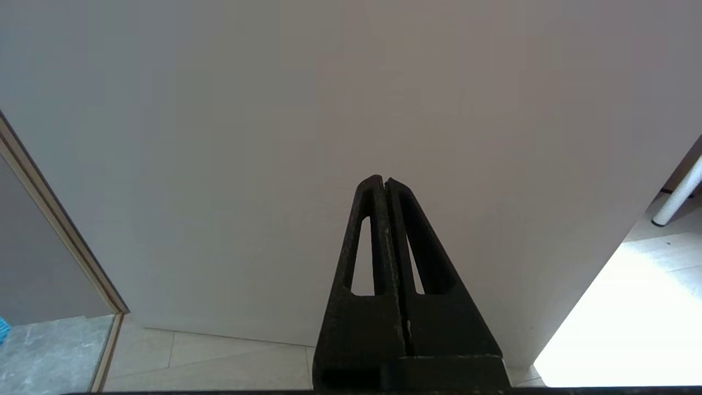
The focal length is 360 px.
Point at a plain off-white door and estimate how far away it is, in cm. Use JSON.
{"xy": [351, 110], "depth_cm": 45.8}
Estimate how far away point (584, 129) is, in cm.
44.0
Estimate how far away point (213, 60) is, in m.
0.430
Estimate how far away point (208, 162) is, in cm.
53.5
